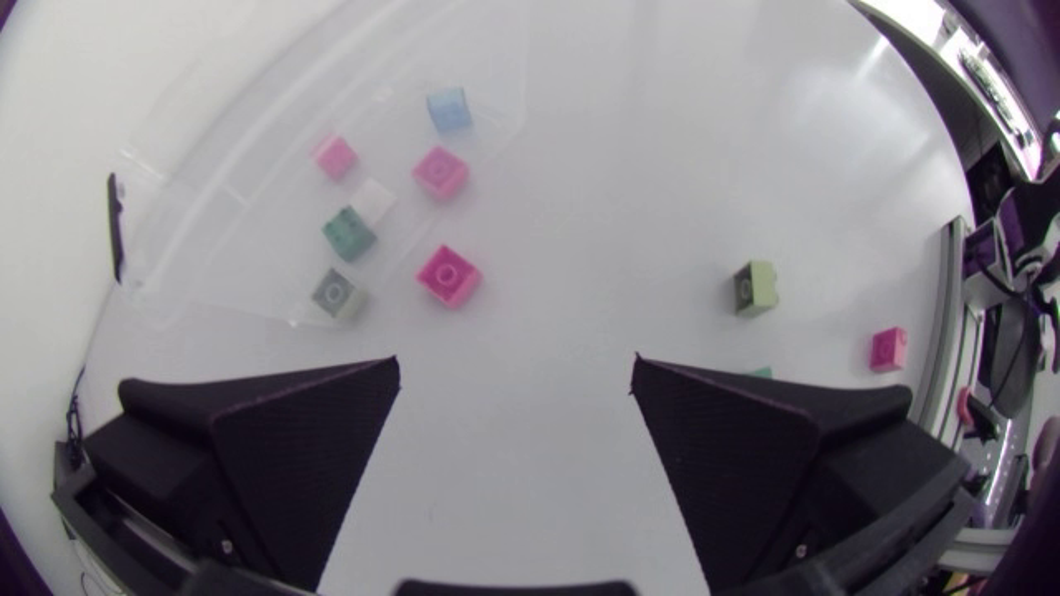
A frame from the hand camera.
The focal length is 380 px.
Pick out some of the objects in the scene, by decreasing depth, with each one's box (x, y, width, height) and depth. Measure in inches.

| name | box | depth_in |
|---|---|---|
| clear plastic container | [118, 0, 409, 326] | 13.4 |
| light blue toy block | [427, 88, 45, 44] | 12.3 |
| bright pink toy block | [313, 136, 45, 46] | 12.2 |
| bright pink toy block | [412, 146, 57, 54] | 10.7 |
| teal toy block | [323, 207, 53, 55] | 10.5 |
| bright pink toy block | [416, 245, 66, 63] | 9.9 |
| teal toy block | [313, 270, 55, 50] | 9.7 |
| teal toy block | [734, 260, 44, 58] | 8.2 |

